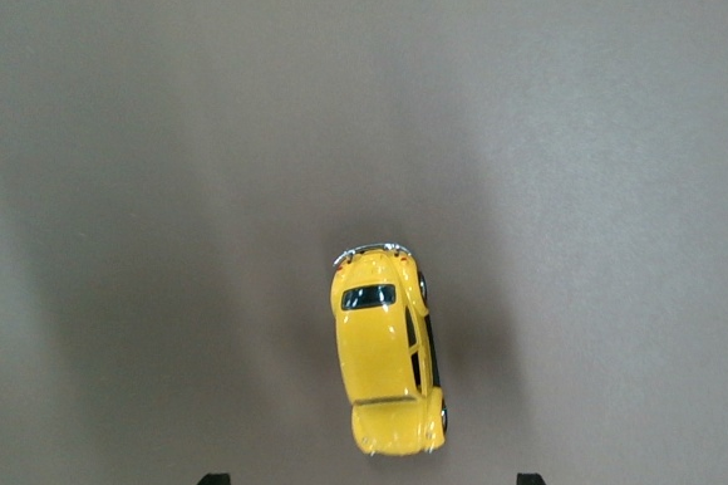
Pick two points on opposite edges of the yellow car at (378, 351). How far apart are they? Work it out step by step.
Real span ≈ 4.7 cm
Endpoints: (339, 358), (432, 343)
Apparent span = √((432 - 339)² + (358 - 343)²) = 94 px
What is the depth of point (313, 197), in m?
0.252
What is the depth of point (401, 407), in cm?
23.1
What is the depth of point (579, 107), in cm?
22.4
